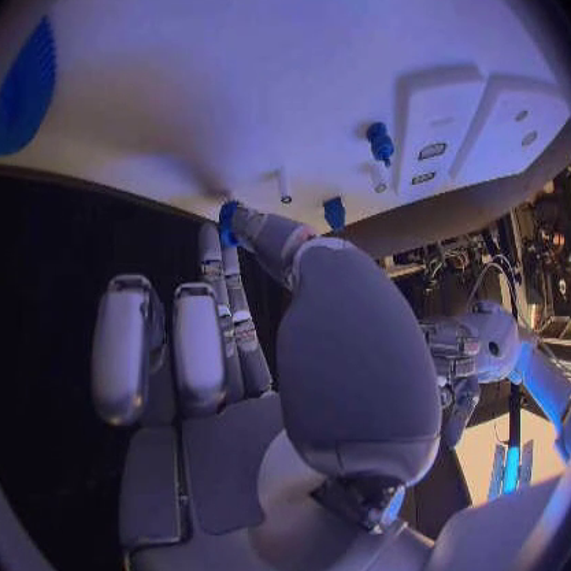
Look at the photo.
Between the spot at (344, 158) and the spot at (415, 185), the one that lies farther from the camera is the spot at (415, 185).
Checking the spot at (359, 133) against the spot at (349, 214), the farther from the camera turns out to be the spot at (349, 214).
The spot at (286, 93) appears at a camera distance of 6.6 centimetres.
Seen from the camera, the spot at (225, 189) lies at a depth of 12.1 centimetres.
